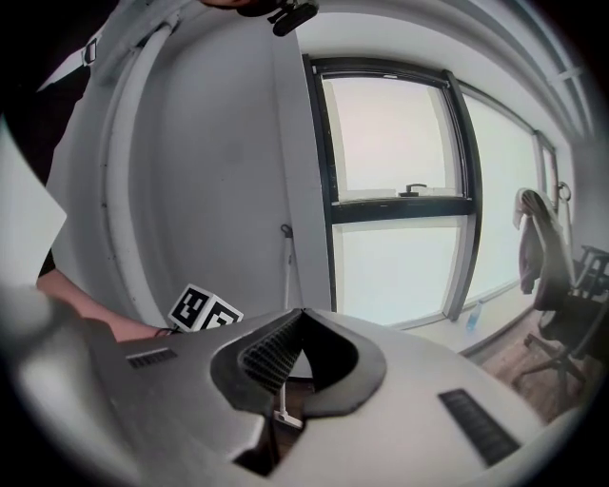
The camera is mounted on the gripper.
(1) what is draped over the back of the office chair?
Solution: a light-coloured piece of clothing, like a jacket, is hanging on the chair.
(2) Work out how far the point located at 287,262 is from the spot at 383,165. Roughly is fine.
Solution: about 67 centimeters
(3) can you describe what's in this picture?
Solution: it's a fisheye view over a gripper in a pale room, with big dark-framed windows, an office chair on the right and part of a person's arm on the left next to black and white square markers.
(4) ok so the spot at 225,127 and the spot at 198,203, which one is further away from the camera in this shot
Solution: the spot at 198,203
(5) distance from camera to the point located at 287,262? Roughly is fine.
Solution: about 43 centimeters
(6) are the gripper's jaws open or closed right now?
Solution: the black fingers look closed or nearly so, as their tips come together.
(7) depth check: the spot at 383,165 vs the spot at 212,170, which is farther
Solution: the spot at 383,165
